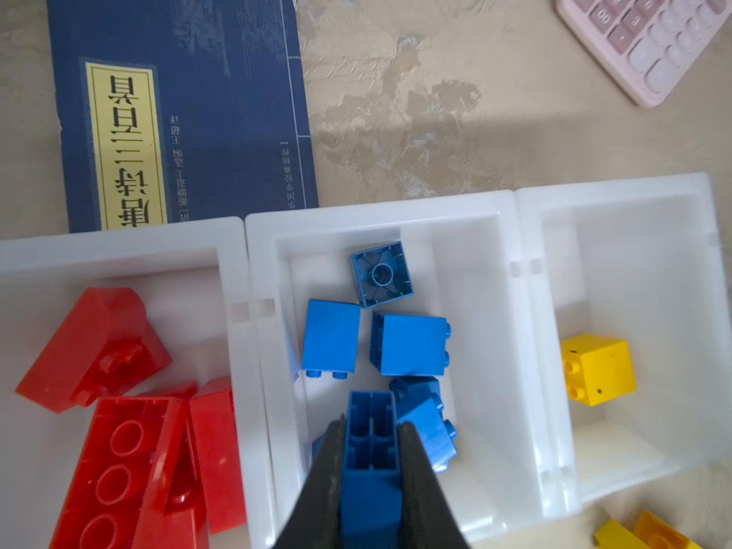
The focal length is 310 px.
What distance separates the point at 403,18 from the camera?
0.219 meters

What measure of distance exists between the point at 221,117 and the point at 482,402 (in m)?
0.219

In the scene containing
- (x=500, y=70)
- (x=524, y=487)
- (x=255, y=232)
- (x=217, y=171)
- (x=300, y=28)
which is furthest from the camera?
(x=500, y=70)

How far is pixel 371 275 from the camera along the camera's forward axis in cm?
18.4

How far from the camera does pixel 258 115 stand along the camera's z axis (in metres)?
0.191

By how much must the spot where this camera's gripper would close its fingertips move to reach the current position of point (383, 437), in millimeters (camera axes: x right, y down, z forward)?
(4, 0, 3)

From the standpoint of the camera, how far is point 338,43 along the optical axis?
0.211 meters

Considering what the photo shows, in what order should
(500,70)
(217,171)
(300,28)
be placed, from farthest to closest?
(500,70) > (300,28) > (217,171)

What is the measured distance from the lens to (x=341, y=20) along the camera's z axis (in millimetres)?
212

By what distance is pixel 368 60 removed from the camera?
21.4cm

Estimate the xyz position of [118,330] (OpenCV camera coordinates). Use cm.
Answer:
(-11.4, 2.4, 14.6)

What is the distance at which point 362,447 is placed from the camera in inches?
3.50

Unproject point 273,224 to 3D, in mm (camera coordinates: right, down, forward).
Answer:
(-36, -19, 121)

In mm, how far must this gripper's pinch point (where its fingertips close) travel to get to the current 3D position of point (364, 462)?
7

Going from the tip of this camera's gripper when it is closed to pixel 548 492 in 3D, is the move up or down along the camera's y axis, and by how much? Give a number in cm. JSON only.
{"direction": "down", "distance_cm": 4.3}

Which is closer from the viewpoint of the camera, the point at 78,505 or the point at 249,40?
the point at 78,505

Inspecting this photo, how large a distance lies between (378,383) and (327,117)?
17.0 cm

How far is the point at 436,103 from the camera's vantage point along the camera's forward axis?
0.727 ft

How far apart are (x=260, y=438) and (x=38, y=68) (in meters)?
0.237

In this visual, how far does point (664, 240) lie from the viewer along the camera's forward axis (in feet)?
0.589

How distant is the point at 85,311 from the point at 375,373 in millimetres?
151

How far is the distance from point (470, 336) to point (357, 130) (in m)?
0.147

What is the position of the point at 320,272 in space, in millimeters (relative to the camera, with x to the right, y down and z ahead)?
(-29, -2, 199)

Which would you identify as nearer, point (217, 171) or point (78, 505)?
point (78, 505)

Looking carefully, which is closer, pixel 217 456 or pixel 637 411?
pixel 217 456

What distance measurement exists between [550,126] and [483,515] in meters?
0.256

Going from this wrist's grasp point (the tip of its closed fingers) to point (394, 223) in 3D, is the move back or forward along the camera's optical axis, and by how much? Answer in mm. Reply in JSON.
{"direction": "forward", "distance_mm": 33}
